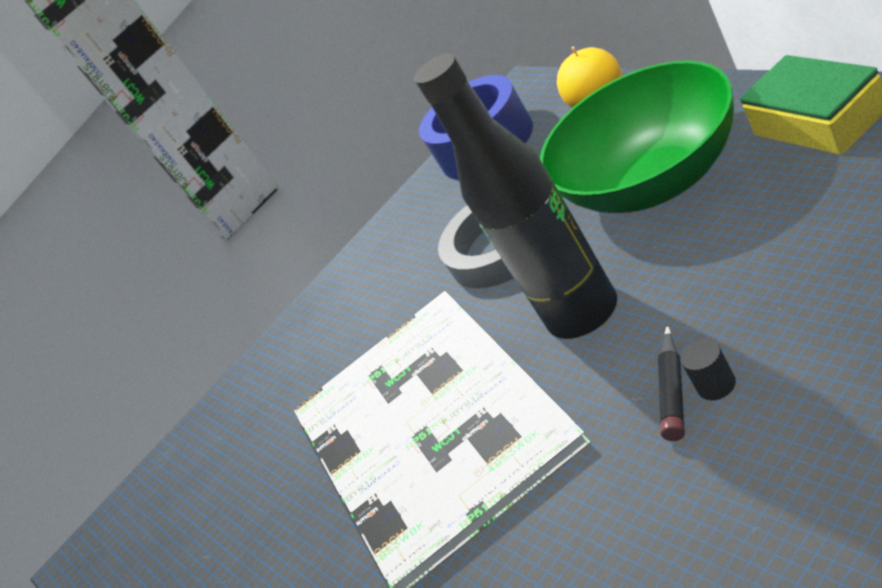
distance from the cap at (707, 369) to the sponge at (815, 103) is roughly 9.8 inches
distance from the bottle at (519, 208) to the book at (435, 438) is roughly 7.2 inches
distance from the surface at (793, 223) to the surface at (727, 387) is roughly 6.1 inches
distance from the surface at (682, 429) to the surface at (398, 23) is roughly 123.8 inches
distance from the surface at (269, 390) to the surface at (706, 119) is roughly 17.6 inches
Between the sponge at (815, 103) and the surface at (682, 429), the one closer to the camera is the surface at (682, 429).
